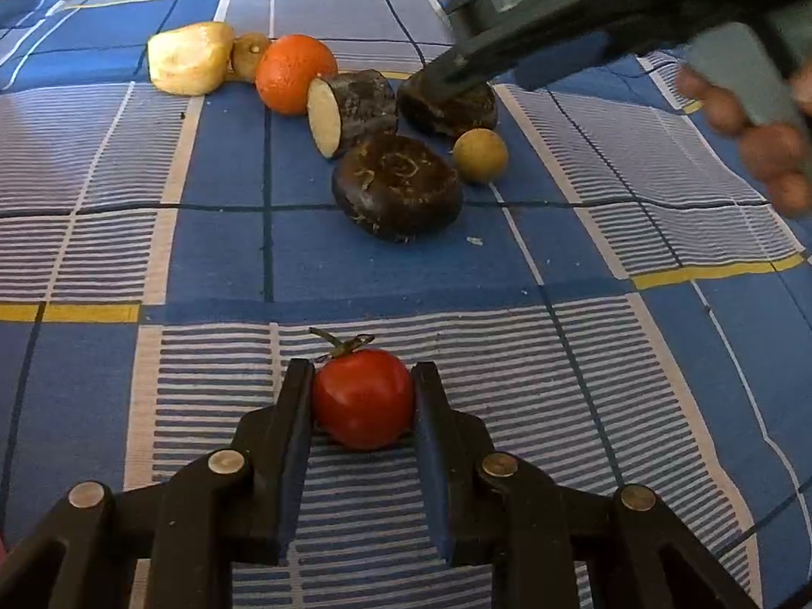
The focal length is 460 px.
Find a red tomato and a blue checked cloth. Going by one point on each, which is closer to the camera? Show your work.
Red tomato: at (360, 390), depth ≈ 10.5 cm
Blue checked cloth: at (139, 251), depth ≈ 14.7 cm
Depths: 10.5 < 14.7
Answer: red tomato
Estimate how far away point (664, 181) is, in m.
0.217
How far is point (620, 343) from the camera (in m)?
0.142
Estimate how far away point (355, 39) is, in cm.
27.9
